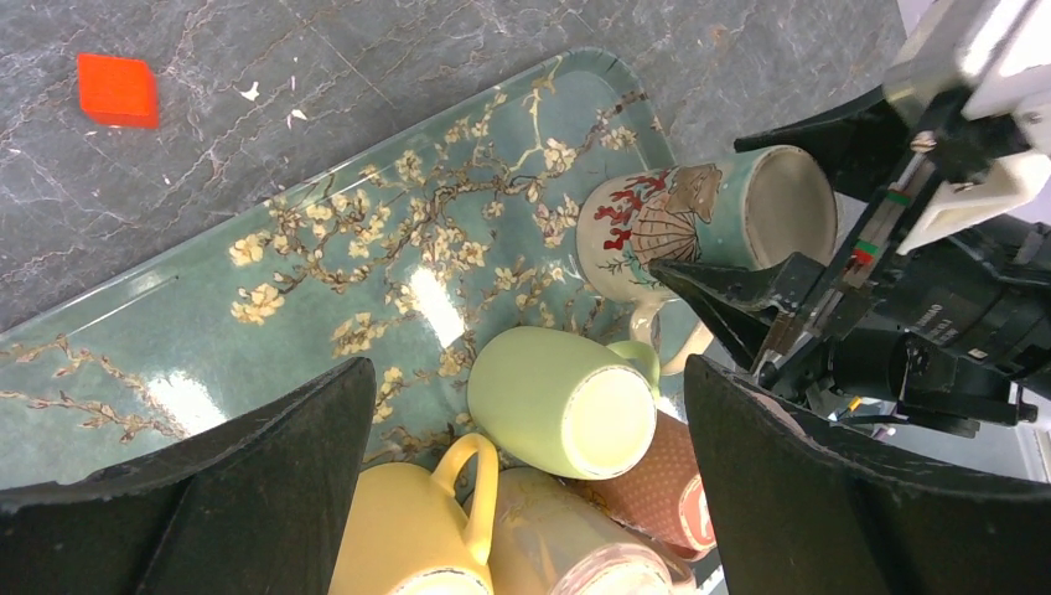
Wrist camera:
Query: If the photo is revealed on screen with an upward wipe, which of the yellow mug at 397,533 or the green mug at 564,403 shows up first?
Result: the yellow mug
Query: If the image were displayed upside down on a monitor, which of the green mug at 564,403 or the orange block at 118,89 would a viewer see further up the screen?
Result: the green mug
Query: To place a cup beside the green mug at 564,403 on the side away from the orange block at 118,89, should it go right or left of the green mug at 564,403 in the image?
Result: right
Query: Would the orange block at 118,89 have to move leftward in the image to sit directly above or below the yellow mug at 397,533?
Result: no
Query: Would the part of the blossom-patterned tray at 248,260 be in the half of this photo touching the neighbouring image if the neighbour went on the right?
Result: no
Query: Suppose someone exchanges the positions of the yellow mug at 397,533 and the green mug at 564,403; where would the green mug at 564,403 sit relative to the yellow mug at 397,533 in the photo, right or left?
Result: left
